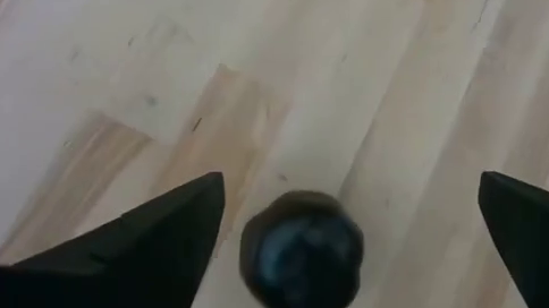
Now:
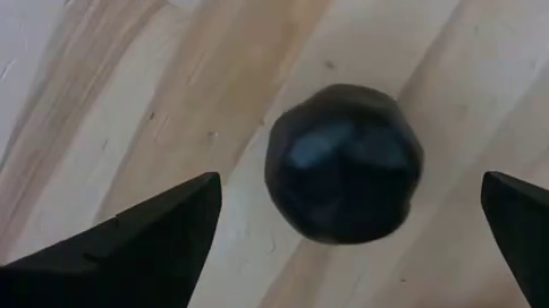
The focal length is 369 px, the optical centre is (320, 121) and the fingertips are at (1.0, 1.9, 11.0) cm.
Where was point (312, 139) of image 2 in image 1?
[279, 232]
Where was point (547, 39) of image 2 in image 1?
[432, 145]
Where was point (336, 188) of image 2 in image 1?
[300, 270]
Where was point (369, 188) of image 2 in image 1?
[327, 265]
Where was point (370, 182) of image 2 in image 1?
[328, 260]
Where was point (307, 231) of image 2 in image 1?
out of view
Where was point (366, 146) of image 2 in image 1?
[322, 232]
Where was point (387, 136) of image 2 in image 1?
[336, 224]
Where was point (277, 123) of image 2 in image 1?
[247, 226]
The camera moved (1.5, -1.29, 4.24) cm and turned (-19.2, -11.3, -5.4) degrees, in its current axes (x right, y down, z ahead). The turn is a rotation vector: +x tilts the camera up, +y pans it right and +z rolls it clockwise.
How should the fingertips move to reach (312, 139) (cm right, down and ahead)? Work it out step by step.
Match in image 1: (279, 232)
Lens distortion: small
With the camera's turn undone = (279, 232) rotated by (19.2, 11.3, 5.4) degrees = (349, 104)
Parallax in x = 349 - 312 = 37 px
Pixels from centre = 349 - 320 = 29 px
Depth = (focal length * move right - pixels from centre * move ahead) / parallax = (369 * 1.5 - 29 * 4.24) / 37 = (553.5 - 122.96) / 37 = 430.54 / 37 = 11.6 cm
Right of the camera = (x - centre x) * depth / focal length = (312 - 320) * 11.6 / 369 = -0.3 cm
Down from the camera = (y - centre y) * depth / focal length = (139 - 121) * 11.6 / 369 = 0.6 cm
From the fingertips = (right, down, depth) - fingertips = (-0.3, 0.6, 11.6) - (1.0, 1.9, 11.0) = (-1.3, -1.3, 0.6) cm
Between the fingers? maybe
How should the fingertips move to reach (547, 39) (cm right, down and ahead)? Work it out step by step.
Match in image 1: (432, 145)
Lens distortion: small, but there's too little parallax to triangulate reliably
Depth ≈ 15.0 cm
Right of the camera = (x - centre x) * depth / focal length = (547 - 320) * 15.0 / 369 = 9.2 cm
Down from the camera = (y - centre y) * depth / focal length = (39 - 121) * 15.0 / 369 = -3.3 cm
From the fingertips = (right, down, depth) - fingertips = (9.2, -3.3, 15.0) - (1.0, 1.9, 11.0) = (8.2, -5.2, 4.0) cm
Between the fingers? no
